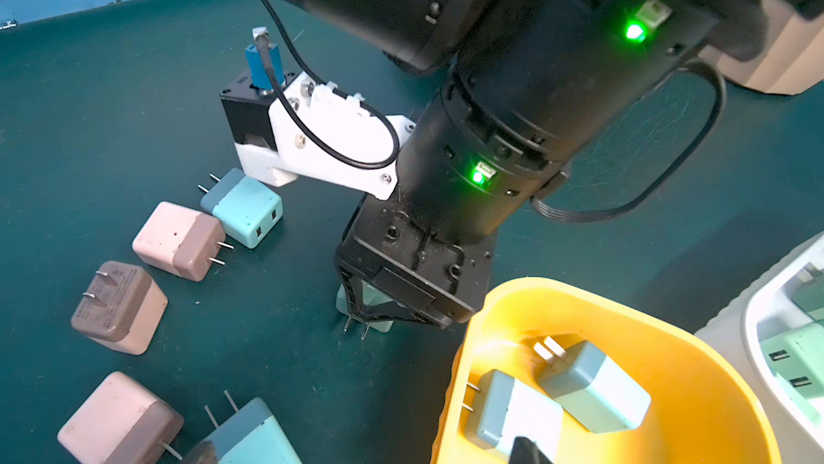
> Is 2 inches more than the distance from the fingertips to the light blue plug at (256, 459)?
no
